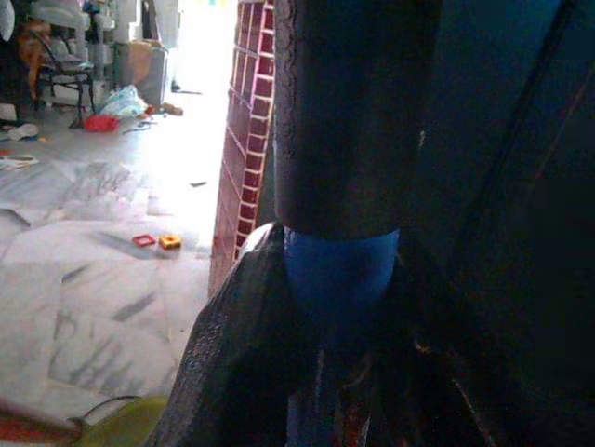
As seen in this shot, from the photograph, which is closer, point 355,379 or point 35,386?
point 355,379

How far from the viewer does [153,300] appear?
1.226m

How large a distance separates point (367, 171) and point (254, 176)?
0.384 metres

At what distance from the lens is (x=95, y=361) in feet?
3.265

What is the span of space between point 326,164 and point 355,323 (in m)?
0.028

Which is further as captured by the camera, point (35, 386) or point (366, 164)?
point (35, 386)

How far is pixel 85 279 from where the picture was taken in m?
1.260

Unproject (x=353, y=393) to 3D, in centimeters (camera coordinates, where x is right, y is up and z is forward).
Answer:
(1.1, -3.3, 7.3)

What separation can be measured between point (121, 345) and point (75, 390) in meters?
0.158

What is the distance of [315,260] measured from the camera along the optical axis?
6.1 centimetres

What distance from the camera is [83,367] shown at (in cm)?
97.6

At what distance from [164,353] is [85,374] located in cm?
19.0

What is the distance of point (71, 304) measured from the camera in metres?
1.156

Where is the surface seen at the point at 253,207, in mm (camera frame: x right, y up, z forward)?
(-52, 14, 445)

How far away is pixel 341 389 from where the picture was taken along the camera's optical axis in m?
0.073

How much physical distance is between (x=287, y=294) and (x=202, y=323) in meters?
0.015

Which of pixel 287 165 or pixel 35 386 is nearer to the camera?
pixel 287 165

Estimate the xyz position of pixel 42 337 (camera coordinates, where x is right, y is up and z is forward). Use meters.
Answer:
(-0.698, -0.322, 1.037)

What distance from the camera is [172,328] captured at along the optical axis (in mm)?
1136

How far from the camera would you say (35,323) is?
1.075 metres
